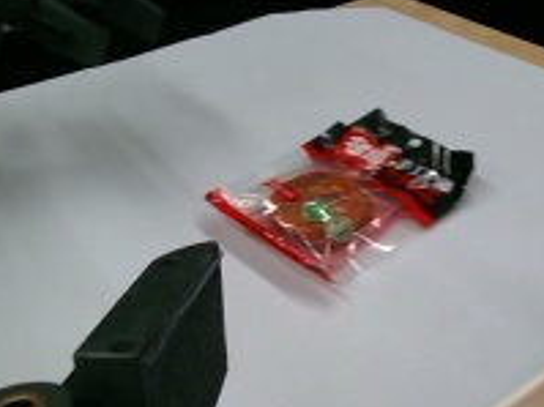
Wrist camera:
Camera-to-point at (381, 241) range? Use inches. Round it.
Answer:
14
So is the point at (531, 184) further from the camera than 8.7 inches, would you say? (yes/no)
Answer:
yes
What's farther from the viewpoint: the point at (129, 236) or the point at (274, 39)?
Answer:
point at (274, 39)
